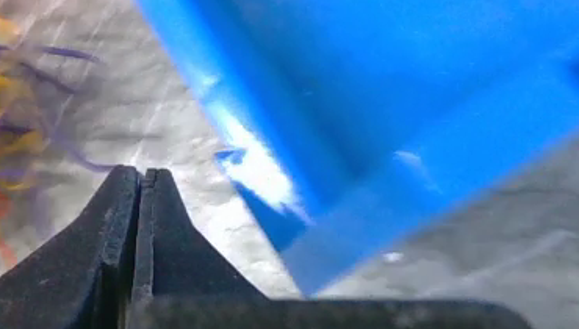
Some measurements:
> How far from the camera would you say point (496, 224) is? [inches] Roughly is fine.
around 8 inches
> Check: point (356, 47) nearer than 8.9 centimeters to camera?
no
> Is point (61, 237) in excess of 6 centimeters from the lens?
yes
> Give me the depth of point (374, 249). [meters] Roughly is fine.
around 0.12 meters
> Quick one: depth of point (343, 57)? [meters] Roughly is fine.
around 0.22 meters
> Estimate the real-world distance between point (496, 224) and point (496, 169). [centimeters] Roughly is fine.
around 11 centimeters
